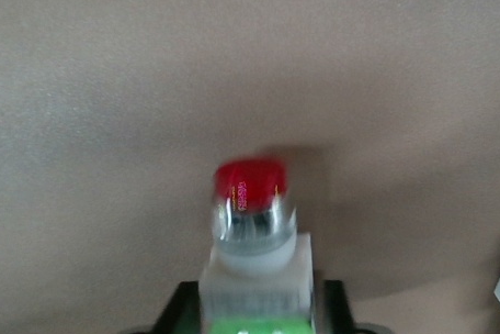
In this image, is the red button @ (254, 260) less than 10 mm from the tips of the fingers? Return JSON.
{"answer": false}
